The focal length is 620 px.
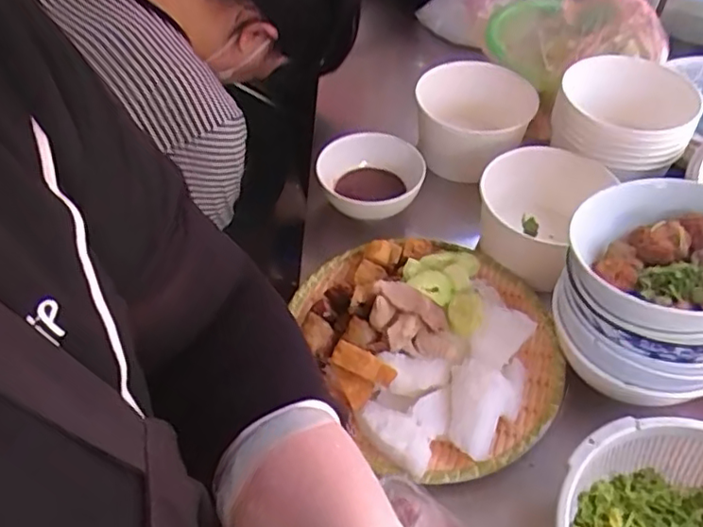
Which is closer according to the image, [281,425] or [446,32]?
[281,425]

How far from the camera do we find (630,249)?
1.608 ft

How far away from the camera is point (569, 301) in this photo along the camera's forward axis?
0.497 meters

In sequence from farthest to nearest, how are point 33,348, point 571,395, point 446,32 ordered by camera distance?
point 446,32 → point 571,395 → point 33,348

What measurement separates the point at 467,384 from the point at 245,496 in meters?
0.249

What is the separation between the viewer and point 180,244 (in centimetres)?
30.9

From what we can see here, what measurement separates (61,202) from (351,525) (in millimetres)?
159

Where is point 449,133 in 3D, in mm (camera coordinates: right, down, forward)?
(101, -135, 645)

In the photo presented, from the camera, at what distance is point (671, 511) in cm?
46.0

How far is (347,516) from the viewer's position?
24.4 centimetres

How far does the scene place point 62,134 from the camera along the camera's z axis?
209mm

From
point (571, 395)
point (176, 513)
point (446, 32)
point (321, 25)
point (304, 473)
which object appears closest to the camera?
point (176, 513)

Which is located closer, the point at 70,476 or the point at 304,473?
the point at 70,476

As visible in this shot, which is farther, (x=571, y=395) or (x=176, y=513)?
(x=571, y=395)

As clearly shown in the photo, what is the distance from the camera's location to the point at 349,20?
679 millimetres

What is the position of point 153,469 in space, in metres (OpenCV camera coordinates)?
(-0.075, 0.078, 0.235)

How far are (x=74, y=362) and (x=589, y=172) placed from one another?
538 millimetres

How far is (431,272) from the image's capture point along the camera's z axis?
55.4 cm

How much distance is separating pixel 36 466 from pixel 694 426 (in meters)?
0.438

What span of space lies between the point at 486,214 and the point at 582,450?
0.785 feet

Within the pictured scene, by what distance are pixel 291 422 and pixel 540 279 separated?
1.277 feet

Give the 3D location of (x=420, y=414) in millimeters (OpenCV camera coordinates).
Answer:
(54, 119, 491)

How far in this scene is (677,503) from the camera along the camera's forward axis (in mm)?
465
